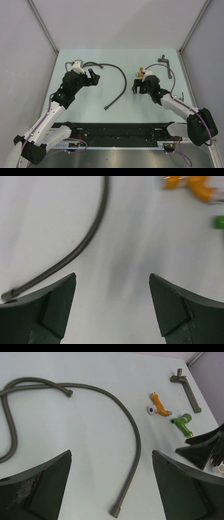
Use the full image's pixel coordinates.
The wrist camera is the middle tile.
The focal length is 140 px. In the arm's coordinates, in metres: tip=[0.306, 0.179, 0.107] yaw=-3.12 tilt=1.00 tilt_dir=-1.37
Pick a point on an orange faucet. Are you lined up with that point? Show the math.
Orange faucet: at (190, 183)
Where the gripper would land if lowered straight down: (127, 275)
Error right in the image ~ 0.102 m
Error up in the image ~ 0.137 m
Image right, in the arm's axes = (cos(yaw), sin(yaw)) = (cos(-3.12), sin(-3.12)) = (-1.000, -0.022)
Image up, in the arm's axes = (-sin(yaw), cos(yaw)) = (0.022, -1.000)
Move = error right * image right + error up * image up = 0.102 * (-1.000, -0.022) + 0.137 * (0.022, -1.000) = (-0.099, -0.139) m
New position = tip + move = (0.306, 0.179) + (-0.099, -0.139) = (0.207, 0.040) m
Distance to move = sqrt((-0.099)**2 + (-0.139)**2) = 0.171 m
Lined up (within 0.02 m)? 0.171 >= 0.02, so no
